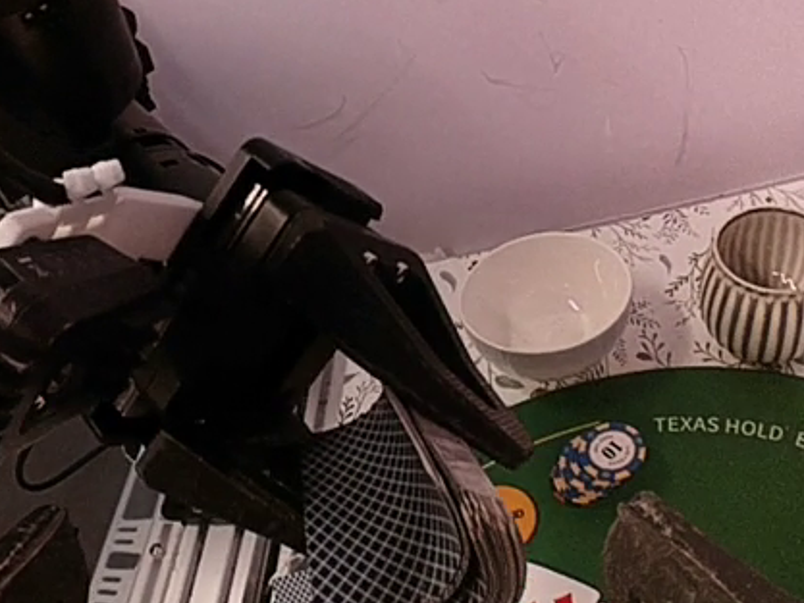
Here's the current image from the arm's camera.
If the gripper needs to reach the striped cup, does it go right or left from the camera's viewpoint?
right
Swinging the camera left or right would put the striped cup farther from the centre of view. Which is it?
left
